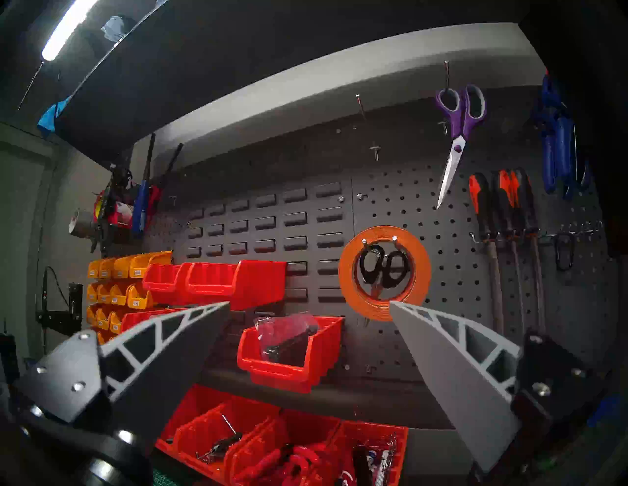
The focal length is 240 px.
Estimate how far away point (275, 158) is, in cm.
53.7
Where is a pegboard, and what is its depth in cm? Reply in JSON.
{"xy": [288, 198], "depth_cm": 50.1}
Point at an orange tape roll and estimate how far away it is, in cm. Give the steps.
Position in the image: (371, 308)
Edges: (343, 294), (425, 249)
Span in the image = √((425 − 343)² + (294 − 249)²) = 94 px
Physical span ≈ 11.4 cm
Distance from the camera = focal length × physical span ÷ span in the image = 240 × 11.4 ÷ 94 = 29.1 cm
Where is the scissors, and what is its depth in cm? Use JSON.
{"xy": [461, 118], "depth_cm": 30.8}
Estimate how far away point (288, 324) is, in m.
0.354
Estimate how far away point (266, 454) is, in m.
0.301
